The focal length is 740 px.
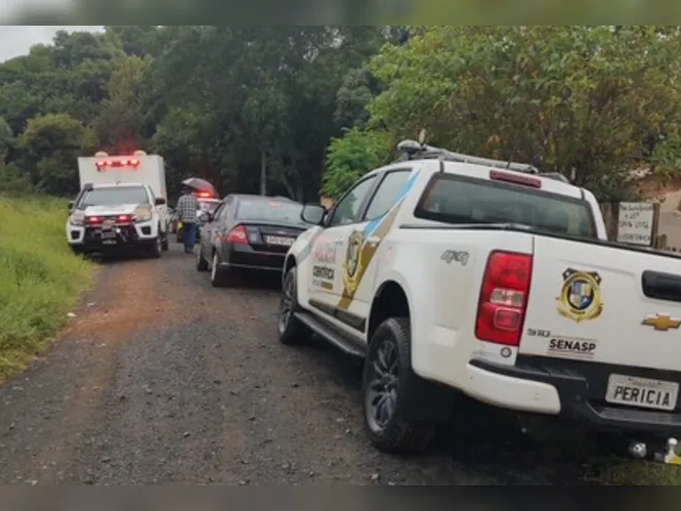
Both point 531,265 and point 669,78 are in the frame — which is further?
point 669,78

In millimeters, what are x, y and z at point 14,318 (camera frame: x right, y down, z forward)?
(-2965, 580, 7013)

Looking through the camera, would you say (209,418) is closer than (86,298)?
Yes

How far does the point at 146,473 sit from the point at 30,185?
111 feet

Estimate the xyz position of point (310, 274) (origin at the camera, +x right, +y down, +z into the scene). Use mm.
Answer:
(-256, 170, 6545)

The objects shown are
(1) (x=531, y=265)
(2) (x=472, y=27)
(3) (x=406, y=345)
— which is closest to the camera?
(1) (x=531, y=265)

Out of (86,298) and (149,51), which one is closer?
(86,298)

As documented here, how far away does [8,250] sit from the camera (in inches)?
413

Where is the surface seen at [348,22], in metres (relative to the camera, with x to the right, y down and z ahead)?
(0.05, -1.45, 4.64)

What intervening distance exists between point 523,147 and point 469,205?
15.1ft

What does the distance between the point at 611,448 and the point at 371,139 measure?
53.6 ft

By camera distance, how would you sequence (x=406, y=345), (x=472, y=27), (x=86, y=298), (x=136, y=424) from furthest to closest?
(x=86, y=298)
(x=472, y=27)
(x=136, y=424)
(x=406, y=345)

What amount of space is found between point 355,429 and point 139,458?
131 centimetres

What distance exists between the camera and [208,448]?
4.35 m

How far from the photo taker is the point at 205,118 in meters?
32.0

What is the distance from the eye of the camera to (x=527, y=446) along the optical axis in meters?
4.50

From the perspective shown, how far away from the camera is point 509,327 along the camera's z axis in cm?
330

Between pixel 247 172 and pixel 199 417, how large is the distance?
31823mm

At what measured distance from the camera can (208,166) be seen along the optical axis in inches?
1439

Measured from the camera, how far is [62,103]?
39.3 meters

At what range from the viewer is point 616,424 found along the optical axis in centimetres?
333

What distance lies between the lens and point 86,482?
3.88 metres

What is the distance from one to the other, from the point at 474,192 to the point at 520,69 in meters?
3.94
